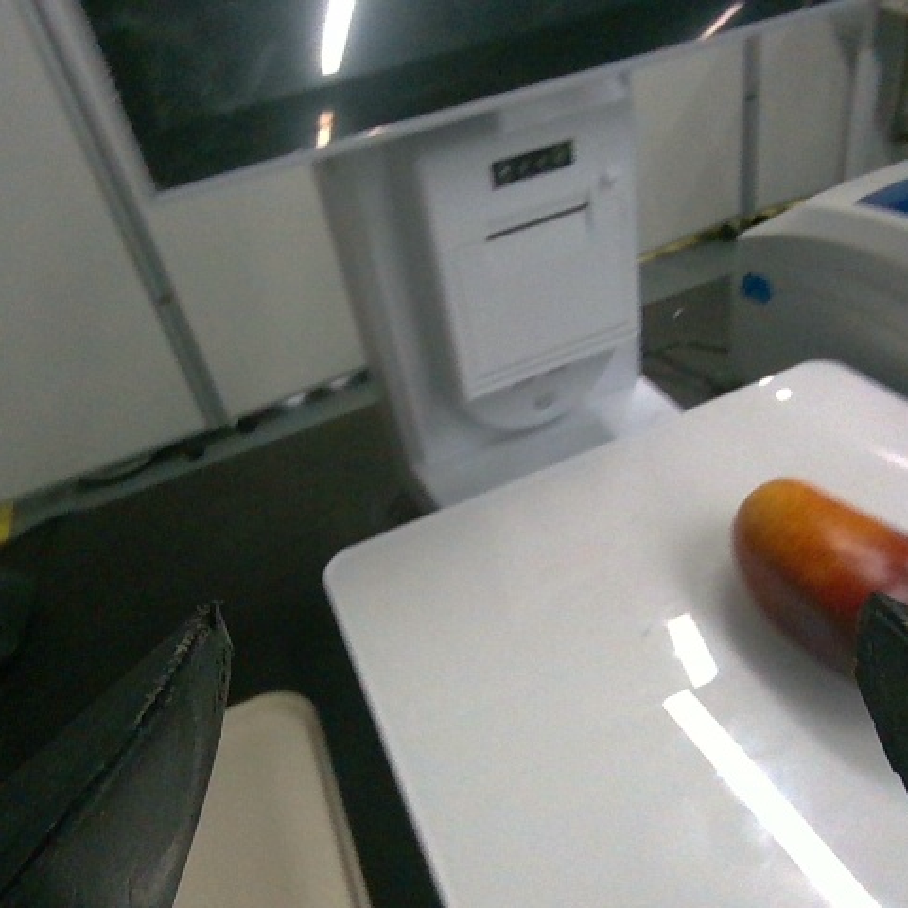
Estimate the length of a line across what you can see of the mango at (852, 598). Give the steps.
True size ≈ 6.2 cm
Opposite edges: (821, 660), (890, 525)
Size in pixels = sqrt((890 - 821)^2 + (660 - 525)^2) = 152 px
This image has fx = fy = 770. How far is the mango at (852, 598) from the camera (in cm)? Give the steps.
Depth = focal length * true size / size in pixels = 770 * 6.2 / 152 = 31.4 cm
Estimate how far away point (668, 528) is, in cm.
40.9
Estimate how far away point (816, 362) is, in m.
0.500
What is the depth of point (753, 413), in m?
0.471
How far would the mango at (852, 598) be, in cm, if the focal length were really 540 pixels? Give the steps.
Depth = focal length * true size / size in pixels = 540 * 6.2 / 152 = 22.0 cm
